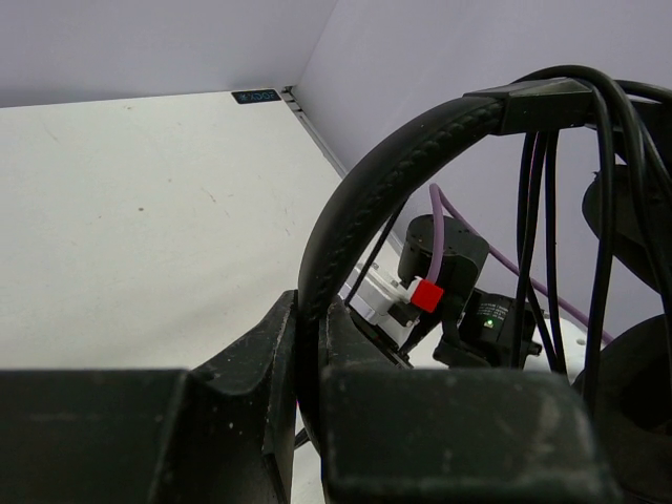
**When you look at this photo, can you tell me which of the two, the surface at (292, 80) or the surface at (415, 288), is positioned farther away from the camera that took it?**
The surface at (292, 80)

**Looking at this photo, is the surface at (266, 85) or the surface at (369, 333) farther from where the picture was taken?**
The surface at (266, 85)

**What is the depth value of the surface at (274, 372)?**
Approx. 3.1 inches

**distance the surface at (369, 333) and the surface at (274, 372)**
Approx. 10.2 inches

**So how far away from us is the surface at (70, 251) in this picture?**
Approx. 20.6 inches

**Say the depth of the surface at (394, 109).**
Approx. 30.8 inches

